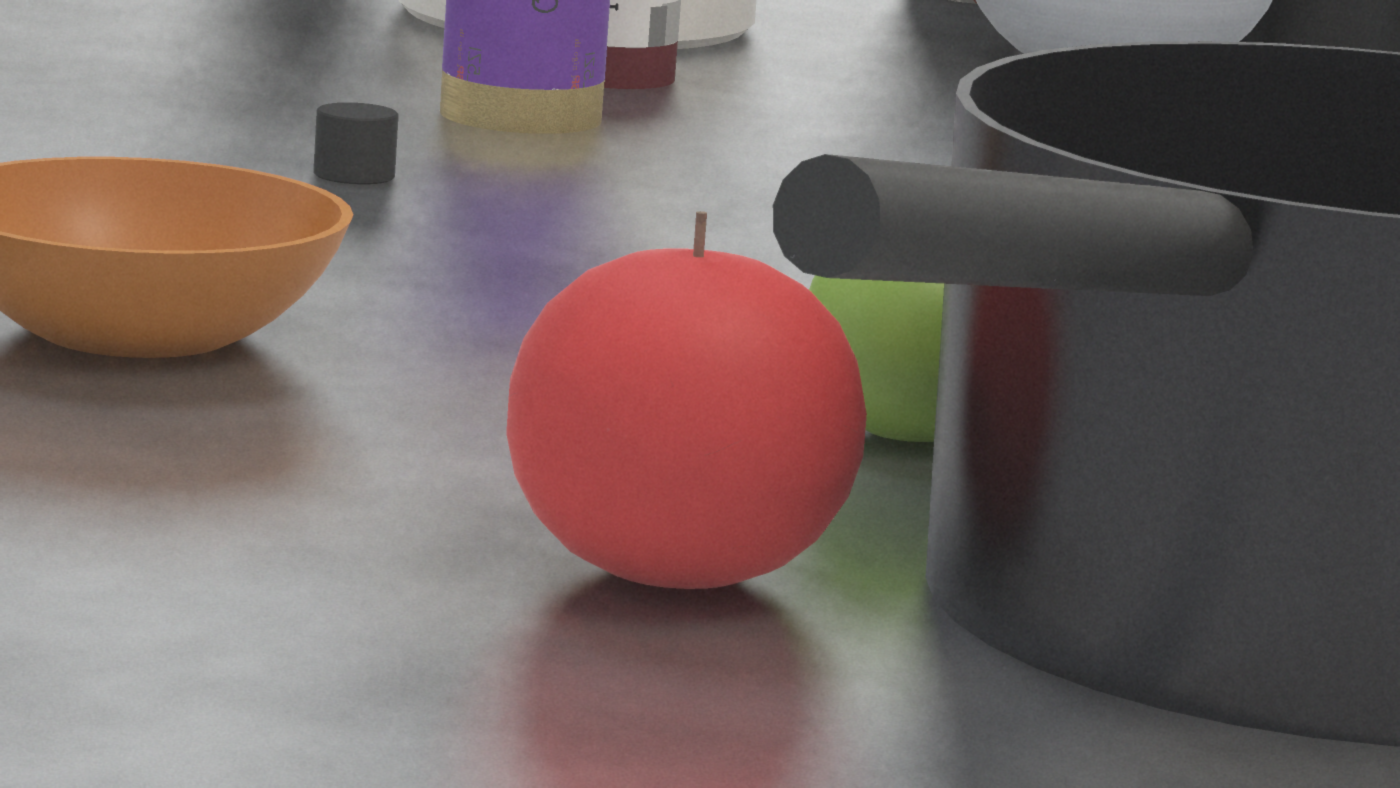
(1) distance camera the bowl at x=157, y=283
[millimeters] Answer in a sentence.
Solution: From where the picture was taken, the bowl at x=157, y=283 is about 1166 mm away.
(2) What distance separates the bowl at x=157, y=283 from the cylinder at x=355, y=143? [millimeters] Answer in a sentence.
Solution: The bowl at x=157, y=283 and the cylinder at x=355, y=143 sit about 259 mm from each other.
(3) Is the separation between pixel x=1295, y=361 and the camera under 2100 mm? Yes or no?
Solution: Yes.
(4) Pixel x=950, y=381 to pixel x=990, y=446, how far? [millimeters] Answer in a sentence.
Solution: The real-world distance between pixel x=950, y=381 and pixel x=990, y=446 is approximately 27 mm.
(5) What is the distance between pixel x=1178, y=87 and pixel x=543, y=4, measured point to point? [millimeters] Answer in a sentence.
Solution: The 3D distance between pixel x=1178, y=87 and pixel x=543, y=4 comes to 429 mm.
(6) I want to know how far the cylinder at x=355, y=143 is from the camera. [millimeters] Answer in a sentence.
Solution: From the viewpoint of this photo, the cylinder at x=355, y=143 is 1418 mm away.
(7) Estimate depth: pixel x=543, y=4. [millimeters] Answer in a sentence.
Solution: In this image, the depth of pixel x=543, y=4 is roughly 1507 mm.
